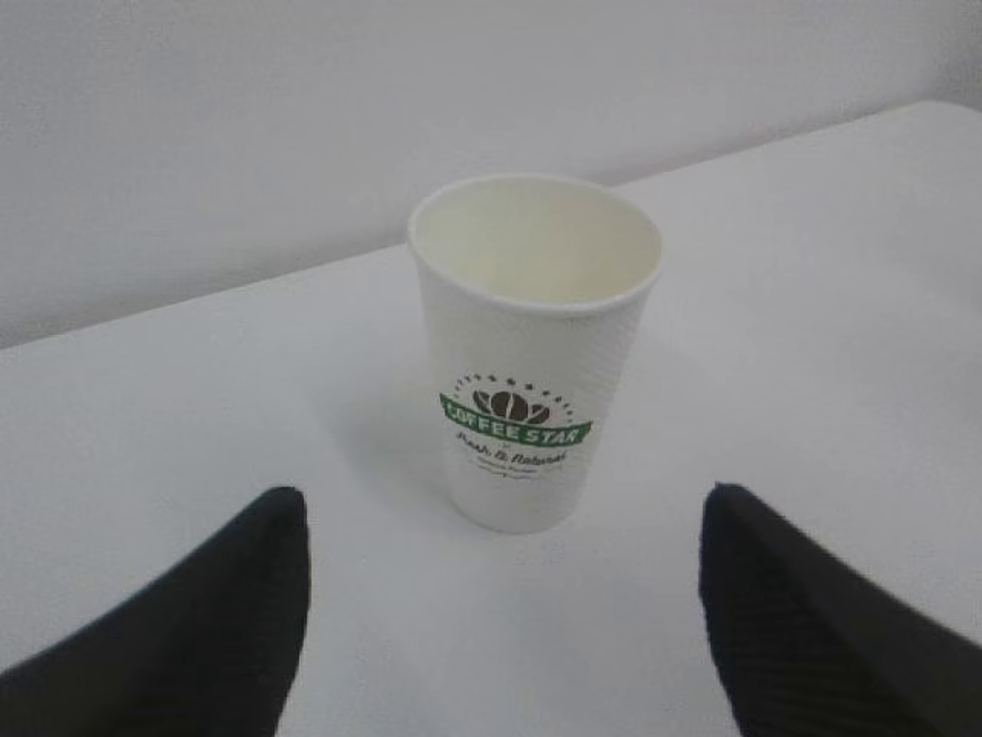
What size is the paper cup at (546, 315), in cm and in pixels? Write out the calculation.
Actual size ≈ 12.7 cm
Opposite edges: (524, 175), (577, 499)
Apparent size = √((577 - 524)² + (499 - 175)²) = 328 px
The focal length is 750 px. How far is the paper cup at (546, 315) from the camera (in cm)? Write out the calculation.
Distance = focal length · actual size / apparent size = 750 · 12.7 / 328 = 29.0 cm
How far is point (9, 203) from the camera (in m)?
0.352
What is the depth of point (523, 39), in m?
0.454
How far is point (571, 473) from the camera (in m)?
0.281
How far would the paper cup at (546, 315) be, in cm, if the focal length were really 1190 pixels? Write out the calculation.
Distance = focal length · actual size / apparent size = 1190 · 12.7 / 328 = 46.1 cm
